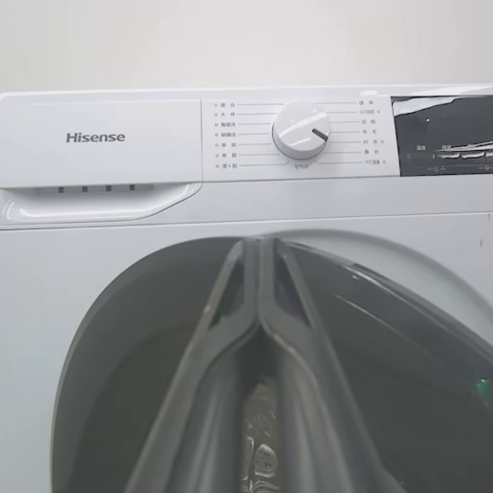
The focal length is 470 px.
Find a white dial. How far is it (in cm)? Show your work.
Position in the image: (299, 132)
Edges: (288, 156), (314, 103)
Size in the image = √((314 − 288)² + (156 − 103)²) = 59 px
Actual size ≈ 5.6 cm
Depth = focal length × actual size / size in the image = 470 × 5.6 / 59 = 44.6 cm
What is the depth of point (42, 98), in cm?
44.7
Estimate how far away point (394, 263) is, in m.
0.473
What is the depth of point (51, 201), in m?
0.444
